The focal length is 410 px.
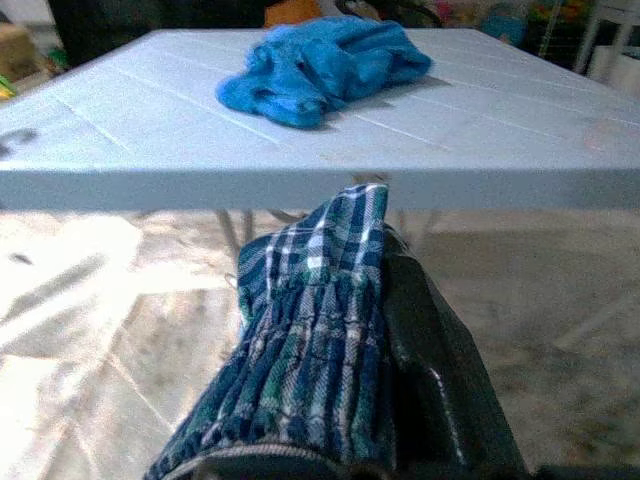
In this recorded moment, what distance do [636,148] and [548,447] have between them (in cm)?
72.8

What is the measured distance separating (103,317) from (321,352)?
128.8 cm

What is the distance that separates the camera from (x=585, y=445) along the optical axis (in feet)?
2.80

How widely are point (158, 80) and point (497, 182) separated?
46.9cm

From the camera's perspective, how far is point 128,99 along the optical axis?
1.598 feet

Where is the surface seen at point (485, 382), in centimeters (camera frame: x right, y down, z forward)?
(2.7, 2.4, 6.4)

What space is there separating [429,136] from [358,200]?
32.4 cm

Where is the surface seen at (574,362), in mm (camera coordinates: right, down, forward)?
(652, 324, 1026)

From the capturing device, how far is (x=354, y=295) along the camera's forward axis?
0.07 m

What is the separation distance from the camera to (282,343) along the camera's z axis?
0.07m

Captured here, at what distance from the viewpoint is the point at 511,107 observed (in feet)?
1.57

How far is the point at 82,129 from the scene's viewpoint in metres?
0.40

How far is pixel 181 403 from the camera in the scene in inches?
37.27

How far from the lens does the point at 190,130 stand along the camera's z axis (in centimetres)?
39.9

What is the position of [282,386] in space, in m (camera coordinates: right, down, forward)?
(-0.005, 0.023, 0.061)

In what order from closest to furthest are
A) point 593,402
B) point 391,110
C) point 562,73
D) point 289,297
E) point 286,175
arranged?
point 289,297 < point 286,175 < point 391,110 < point 562,73 < point 593,402

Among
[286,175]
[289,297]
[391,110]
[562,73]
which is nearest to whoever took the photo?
[289,297]

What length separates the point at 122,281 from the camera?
129.3cm

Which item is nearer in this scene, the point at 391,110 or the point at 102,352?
the point at 391,110

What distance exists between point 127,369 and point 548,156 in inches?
41.07

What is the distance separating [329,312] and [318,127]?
361 millimetres

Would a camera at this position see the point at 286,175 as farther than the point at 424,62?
No
